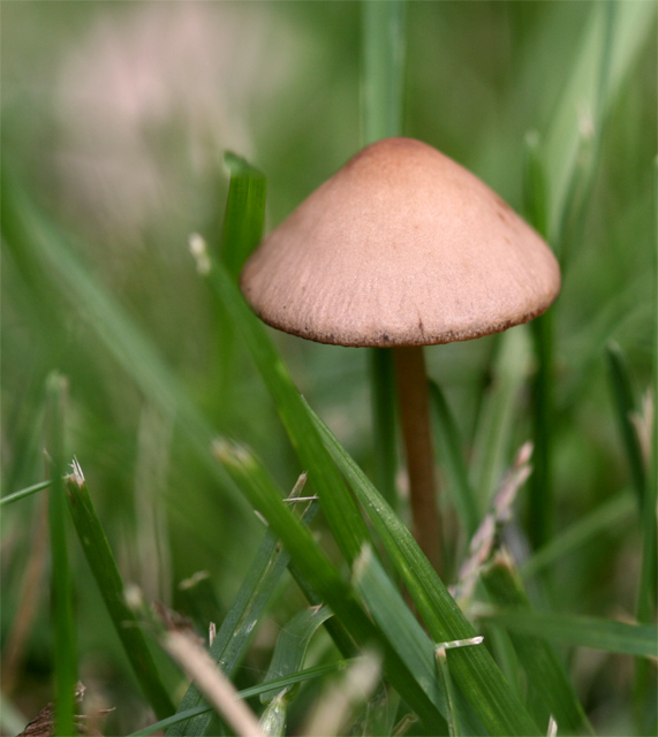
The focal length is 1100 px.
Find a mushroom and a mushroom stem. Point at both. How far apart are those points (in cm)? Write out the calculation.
Mushroom: at (403, 276), depth ≈ 7.8 cm
Mushroom stem: at (418, 447), depth ≈ 8.9 cm
Offset across the image ≈ 1.3 cm
Depth offset = 8.9 − 7.8 = 1.1 cm
Total distance = √(offset across the image² + depth offset²) = √(1.3² + 1.1²) = 1.7 cm
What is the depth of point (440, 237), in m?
0.08
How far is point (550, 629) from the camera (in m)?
0.08
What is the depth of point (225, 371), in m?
0.11
